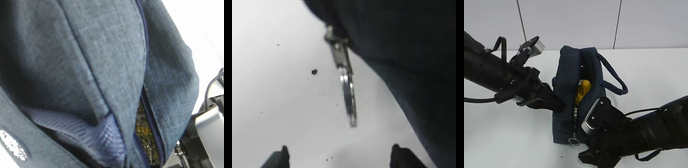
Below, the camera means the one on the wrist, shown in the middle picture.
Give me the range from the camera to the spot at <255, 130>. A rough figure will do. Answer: about 18 centimeters
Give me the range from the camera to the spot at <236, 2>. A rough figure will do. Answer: about 21 centimeters
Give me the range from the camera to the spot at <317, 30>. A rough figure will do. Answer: about 20 centimeters
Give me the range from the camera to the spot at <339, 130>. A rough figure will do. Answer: about 17 centimeters
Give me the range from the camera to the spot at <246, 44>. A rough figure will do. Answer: about 20 centimeters
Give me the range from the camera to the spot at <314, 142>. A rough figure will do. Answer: about 17 centimeters
